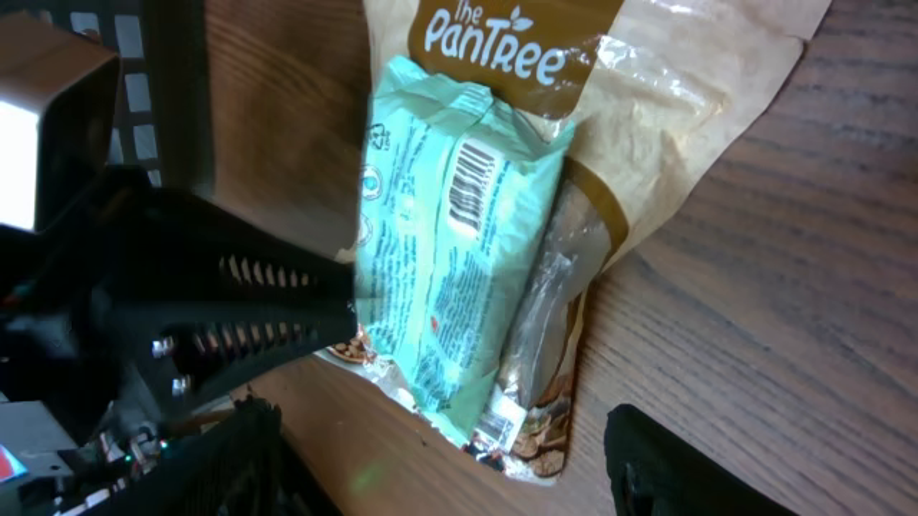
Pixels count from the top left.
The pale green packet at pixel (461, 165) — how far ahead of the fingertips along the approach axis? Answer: The pale green packet at pixel (461, 165): 65 mm.
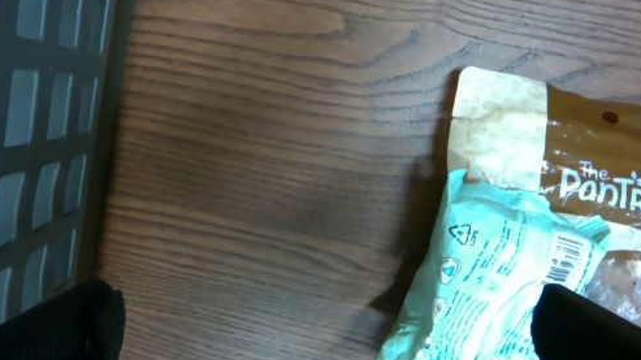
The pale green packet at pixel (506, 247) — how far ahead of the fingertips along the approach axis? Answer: The pale green packet at pixel (506, 247): 74 mm.
